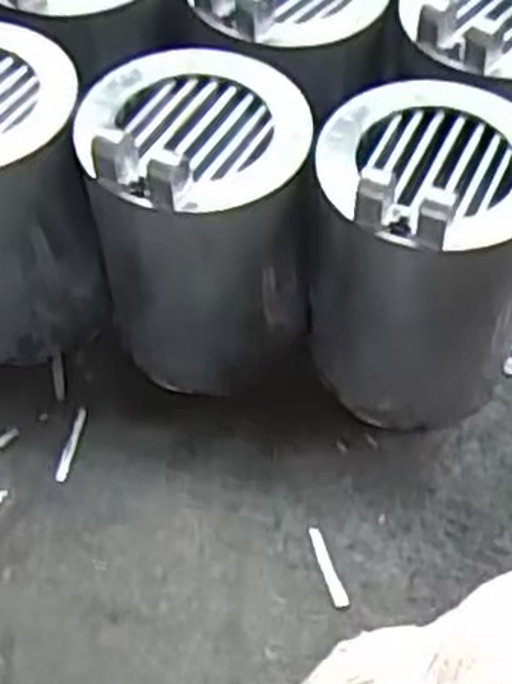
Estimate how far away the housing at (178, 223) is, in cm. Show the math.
Edge pixels: (191, 48), (191, 394)
True size ≈ 14.7 cm
Apparent size = 394 − 48 = 346 px
Focal length ≈ 970 px
Depth = focal length × true size / apparent size = 970 × 14.7 / 346 = 41.2 cm
